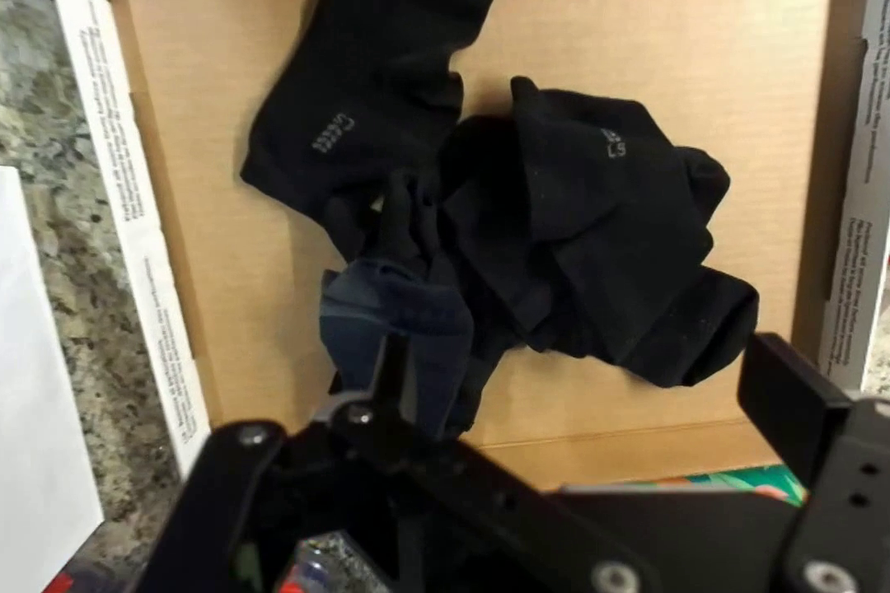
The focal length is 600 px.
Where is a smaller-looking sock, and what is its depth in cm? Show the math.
Position in the image: (694, 340)
Opposite edges: (658, 385), (744, 281)
Span in the image = √((744 - 658)² + (385 - 281)²) = 135 px
Physical span ≈ 7.8 cm
Distance = focal length × physical span / span in the image = 600 × 7.8 / 135 = 34.7 cm
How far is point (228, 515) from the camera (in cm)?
8.8
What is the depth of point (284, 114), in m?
0.315
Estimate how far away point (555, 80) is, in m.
0.324
